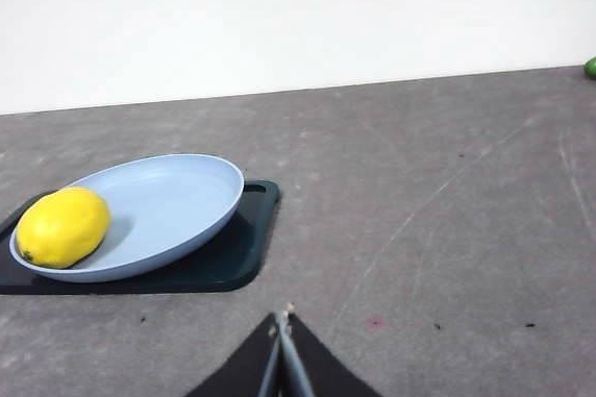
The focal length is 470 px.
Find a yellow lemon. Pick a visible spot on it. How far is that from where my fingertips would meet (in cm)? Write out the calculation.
Where the fingertips would meet: at (285, 346), depth: about 12.3 cm
Yellow lemon: at (63, 225), depth: about 35.5 cm
Ahead = object depth - fingertip depth = 35.5 - 12.3 = 23.2 cm
Right of the fingertips: about -16.5 cm
Down from the fingertips: about -3.6 cm
Straight-line distance = sqrt(ahead^2 + right^2 + down^2) = sqrt(23.2^2 + (-16.5)^2 + (-3.6)^2) = 28.7 cm
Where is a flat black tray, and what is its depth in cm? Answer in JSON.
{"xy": [243, 258], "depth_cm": 36.7}
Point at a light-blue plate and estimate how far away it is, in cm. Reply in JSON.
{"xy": [174, 199], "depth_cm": 44.9}
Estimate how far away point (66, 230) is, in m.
0.354
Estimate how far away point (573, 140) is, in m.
0.479
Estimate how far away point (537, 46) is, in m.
0.675
